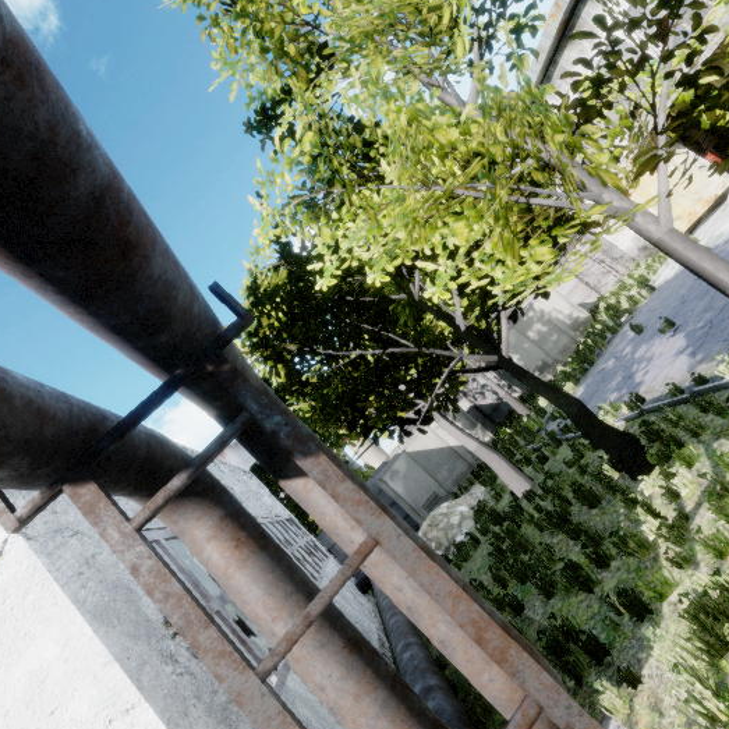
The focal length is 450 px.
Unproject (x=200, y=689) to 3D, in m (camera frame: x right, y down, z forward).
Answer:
(-1.41, 2.76, 3.99)

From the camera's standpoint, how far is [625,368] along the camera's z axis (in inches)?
547

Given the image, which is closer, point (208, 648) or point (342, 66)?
point (208, 648)

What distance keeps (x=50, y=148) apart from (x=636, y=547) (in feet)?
25.2

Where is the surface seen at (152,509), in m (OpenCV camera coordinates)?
(-1.18, 0.80, 2.53)

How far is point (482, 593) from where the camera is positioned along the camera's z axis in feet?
32.8

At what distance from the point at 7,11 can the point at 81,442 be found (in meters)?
2.14

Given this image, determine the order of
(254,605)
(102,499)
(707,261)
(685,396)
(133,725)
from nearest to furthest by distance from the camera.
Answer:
(102,499), (133,725), (254,605), (707,261), (685,396)

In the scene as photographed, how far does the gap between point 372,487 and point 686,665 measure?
21251 mm

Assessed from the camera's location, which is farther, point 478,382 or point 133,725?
point 478,382

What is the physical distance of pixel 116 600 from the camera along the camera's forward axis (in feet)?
13.1

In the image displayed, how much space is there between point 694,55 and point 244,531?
5.42 meters

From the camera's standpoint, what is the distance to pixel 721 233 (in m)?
16.0

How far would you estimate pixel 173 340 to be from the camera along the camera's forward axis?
2475 mm

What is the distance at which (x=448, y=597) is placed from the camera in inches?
96.9

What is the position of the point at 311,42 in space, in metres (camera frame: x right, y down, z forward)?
(-0.63, -3.77, 4.98)

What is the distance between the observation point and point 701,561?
5526mm

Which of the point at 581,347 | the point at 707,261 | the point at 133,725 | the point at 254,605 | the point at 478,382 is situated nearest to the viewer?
the point at 133,725

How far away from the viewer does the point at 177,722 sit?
3.42 m

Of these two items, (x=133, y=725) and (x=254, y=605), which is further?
(x=254, y=605)

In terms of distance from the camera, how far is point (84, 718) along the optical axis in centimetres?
327

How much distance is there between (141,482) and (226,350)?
1312 mm

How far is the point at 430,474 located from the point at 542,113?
19678 millimetres
